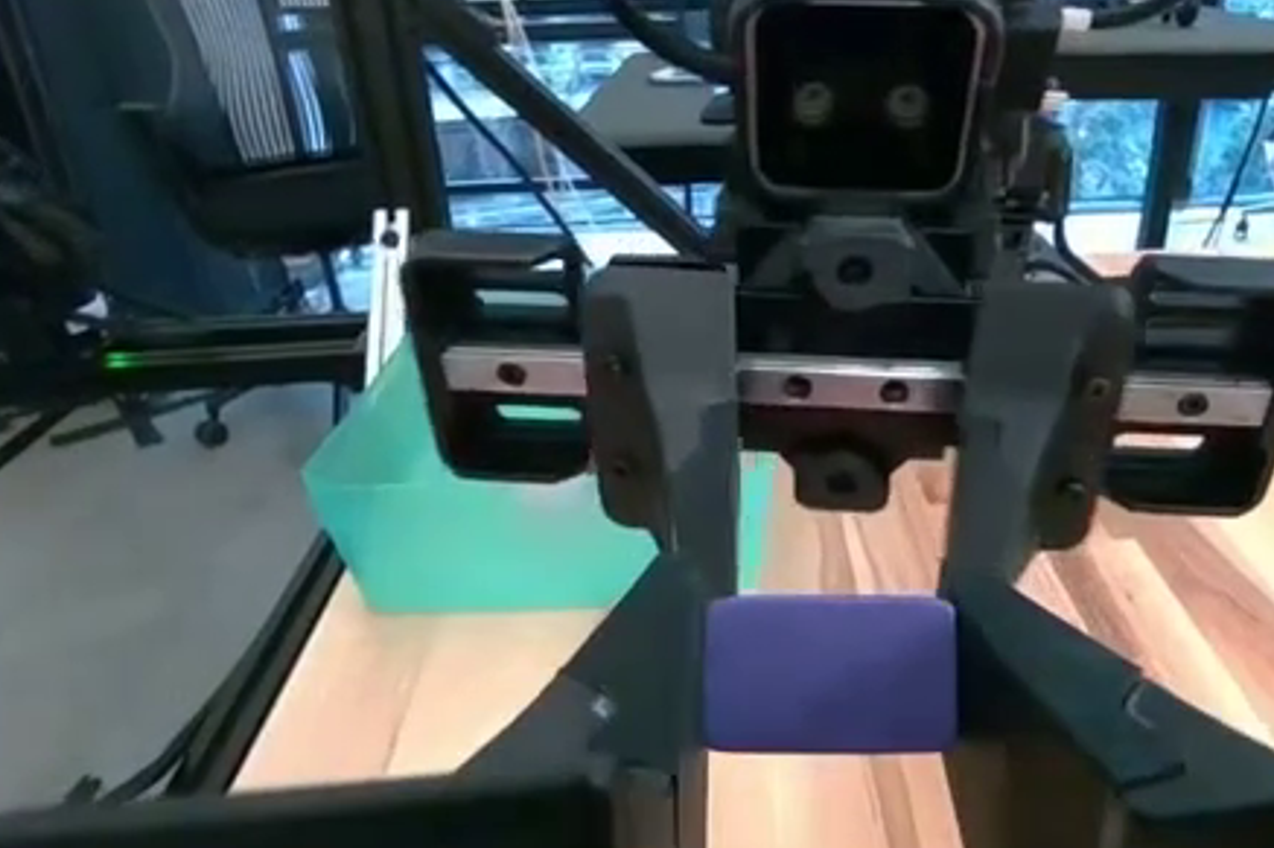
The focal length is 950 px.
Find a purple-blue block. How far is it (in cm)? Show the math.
Position in the image: (829, 668)
Opposite edges: (829, 598), (829, 753)
Size in the image = 753 − 598 = 155 px
Real size ≈ 1.4 cm
Depth = focal length × real size ÷ size in the image = 950 × 1.4 ÷ 155 = 8.6 cm
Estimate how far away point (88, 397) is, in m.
0.616
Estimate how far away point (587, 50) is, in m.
3.010
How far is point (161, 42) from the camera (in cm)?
220.6
